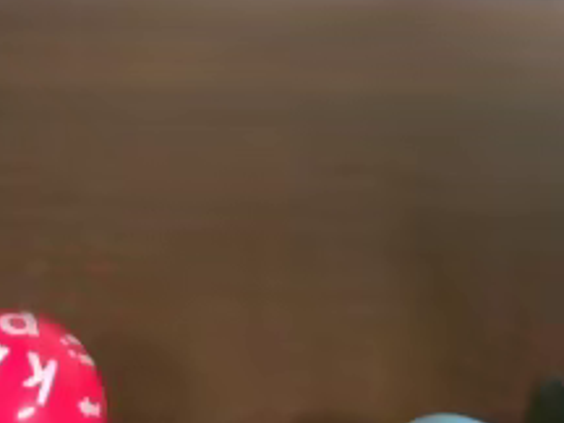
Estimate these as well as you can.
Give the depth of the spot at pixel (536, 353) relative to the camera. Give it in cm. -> 35.1
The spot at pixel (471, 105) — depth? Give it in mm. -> 502
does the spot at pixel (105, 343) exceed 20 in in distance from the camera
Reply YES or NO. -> NO
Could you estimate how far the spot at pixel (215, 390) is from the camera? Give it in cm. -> 31.8
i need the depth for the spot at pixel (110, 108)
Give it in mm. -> 466
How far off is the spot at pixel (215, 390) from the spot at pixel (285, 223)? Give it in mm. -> 105
